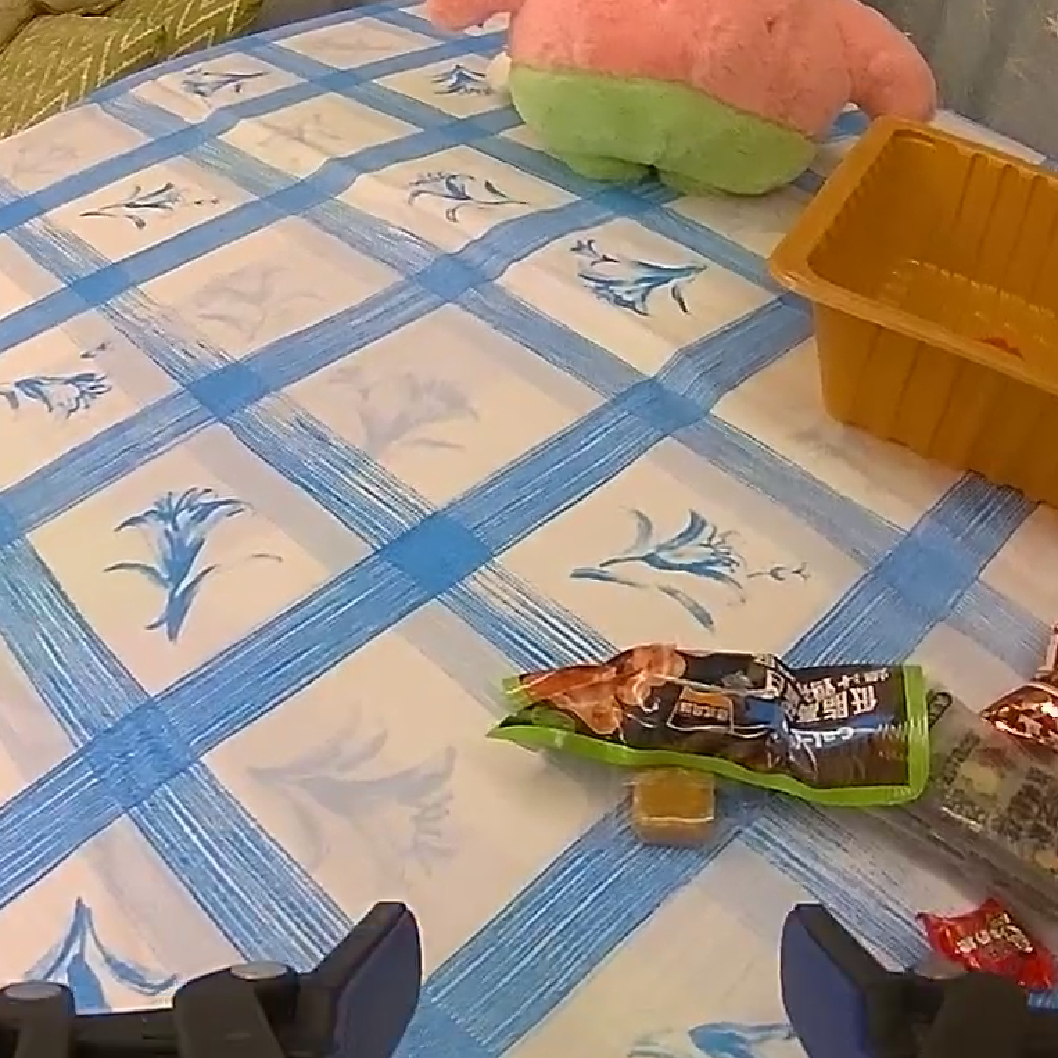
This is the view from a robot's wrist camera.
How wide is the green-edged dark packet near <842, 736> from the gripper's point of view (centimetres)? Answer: approximately 3.1cm
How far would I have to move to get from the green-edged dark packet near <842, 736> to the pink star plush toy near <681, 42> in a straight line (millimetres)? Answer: approximately 326mm
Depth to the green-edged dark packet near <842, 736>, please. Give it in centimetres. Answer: approximately 25.9cm
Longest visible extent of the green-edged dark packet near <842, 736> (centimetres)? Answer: approximately 10.6cm
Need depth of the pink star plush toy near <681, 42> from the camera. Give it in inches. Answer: approximately 15.6in
